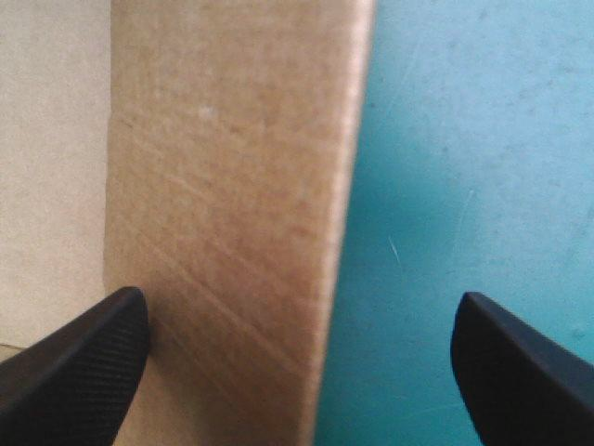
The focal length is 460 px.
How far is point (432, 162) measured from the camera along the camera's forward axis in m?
0.172

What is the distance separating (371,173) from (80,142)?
0.387 feet

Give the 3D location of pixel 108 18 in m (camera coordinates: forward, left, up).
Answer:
(0.175, 0.071, 0.069)

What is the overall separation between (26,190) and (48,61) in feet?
0.180

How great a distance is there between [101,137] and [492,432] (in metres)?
0.166

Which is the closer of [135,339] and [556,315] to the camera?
[135,339]

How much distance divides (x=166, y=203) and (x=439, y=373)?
13.6 centimetres

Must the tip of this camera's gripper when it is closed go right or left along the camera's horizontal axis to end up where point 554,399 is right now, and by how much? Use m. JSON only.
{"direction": "right", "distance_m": 0.043}

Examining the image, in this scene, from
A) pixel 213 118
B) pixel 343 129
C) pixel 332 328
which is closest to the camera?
pixel 343 129

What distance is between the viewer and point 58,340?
9.0 centimetres

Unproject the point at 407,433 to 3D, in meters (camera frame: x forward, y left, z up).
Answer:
(0.198, -0.048, -0.099)

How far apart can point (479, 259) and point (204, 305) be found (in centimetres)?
11.7

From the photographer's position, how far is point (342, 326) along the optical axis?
7.54 inches

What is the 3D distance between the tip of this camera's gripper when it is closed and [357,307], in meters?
0.071

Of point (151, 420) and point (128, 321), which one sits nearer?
point (128, 321)

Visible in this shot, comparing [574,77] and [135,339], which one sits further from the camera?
[574,77]

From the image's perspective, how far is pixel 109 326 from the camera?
0.324 ft

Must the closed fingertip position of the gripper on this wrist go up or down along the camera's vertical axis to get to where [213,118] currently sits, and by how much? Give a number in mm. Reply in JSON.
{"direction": "up", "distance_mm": 50}

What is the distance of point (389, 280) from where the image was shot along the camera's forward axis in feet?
0.604

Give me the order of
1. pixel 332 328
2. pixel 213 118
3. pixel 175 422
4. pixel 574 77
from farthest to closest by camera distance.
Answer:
pixel 332 328 → pixel 574 77 → pixel 175 422 → pixel 213 118

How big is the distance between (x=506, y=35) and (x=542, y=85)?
0.021 m

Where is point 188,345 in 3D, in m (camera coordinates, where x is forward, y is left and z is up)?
(0.110, 0.026, -0.034)

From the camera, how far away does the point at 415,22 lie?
162 mm

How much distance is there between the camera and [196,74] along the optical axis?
0.102 meters

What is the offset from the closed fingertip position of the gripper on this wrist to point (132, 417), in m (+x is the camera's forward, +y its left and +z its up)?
(0.026, 0.054, -0.037)

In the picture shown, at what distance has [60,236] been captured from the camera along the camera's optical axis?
19.8 centimetres

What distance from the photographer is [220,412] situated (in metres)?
0.099
